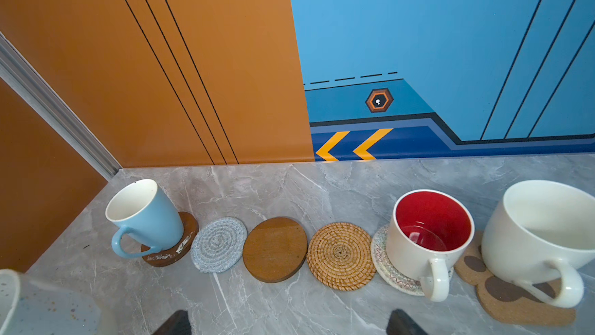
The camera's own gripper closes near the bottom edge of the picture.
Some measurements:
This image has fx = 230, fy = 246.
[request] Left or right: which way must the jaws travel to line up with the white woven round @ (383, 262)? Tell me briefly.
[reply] Right, that's it.
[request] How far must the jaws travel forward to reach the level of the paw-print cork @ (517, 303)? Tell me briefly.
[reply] About 11.9 centimetres, forward only.
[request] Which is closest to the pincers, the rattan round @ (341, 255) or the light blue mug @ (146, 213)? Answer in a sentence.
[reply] The rattan round is nearer.
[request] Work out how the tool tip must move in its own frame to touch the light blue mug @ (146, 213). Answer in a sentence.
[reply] Move the gripper 21.8 centimetres left, 10.0 centimetres down and 23.8 centimetres forward.
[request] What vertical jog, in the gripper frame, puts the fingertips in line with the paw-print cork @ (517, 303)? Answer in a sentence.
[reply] The up/down offset of the paw-print cork @ (517, 303) from the tool axis, in gripper coordinates, is 14.4 centimetres down.
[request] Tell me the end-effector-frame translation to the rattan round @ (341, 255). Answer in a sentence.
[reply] In the end effector's own frame, reaching the rattan round @ (341, 255) takes a move of 7.9 centimetres right, 15.4 centimetres down and 20.9 centimetres forward.
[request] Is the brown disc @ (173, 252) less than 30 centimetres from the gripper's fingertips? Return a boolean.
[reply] false
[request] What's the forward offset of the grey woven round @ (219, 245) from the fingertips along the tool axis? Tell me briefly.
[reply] The grey woven round @ (219, 245): 26.4 centimetres.
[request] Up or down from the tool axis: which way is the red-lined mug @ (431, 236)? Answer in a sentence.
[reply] For pointing at the red-lined mug @ (431, 236), the required vertical shift in the gripper's own frame is down.
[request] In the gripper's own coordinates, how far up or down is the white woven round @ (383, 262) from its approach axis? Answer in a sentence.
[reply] Move 14.4 centimetres down.
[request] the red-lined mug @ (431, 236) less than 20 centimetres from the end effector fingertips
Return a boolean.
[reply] false
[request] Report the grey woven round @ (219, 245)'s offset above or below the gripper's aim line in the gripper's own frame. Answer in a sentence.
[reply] It's 17.8 centimetres down.
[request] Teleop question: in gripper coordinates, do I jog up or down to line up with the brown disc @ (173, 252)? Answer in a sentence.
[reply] In gripper coordinates, the vertical direction toward the brown disc @ (173, 252) is down.
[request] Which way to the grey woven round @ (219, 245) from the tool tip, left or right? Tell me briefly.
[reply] Looks like left.
